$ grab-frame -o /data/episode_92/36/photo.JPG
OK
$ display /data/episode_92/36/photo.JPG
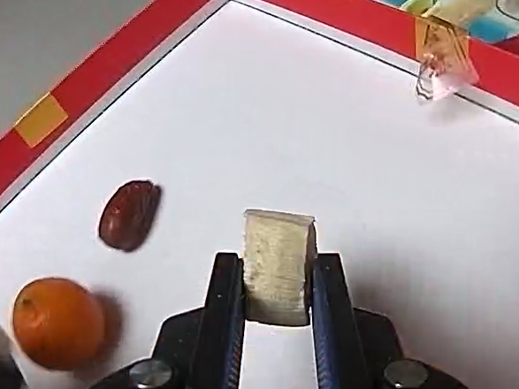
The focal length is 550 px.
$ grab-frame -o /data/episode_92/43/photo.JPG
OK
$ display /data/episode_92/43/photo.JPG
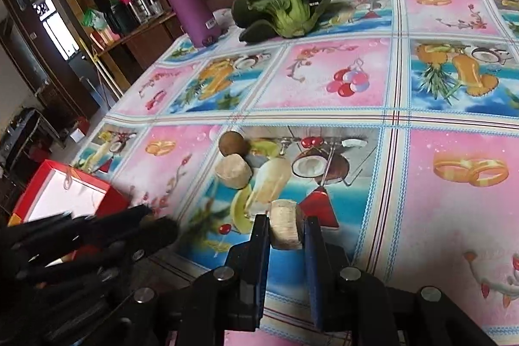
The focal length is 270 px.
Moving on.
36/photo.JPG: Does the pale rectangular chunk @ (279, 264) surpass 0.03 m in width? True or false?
False
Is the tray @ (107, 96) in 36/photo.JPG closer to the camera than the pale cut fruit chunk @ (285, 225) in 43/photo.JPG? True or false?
False
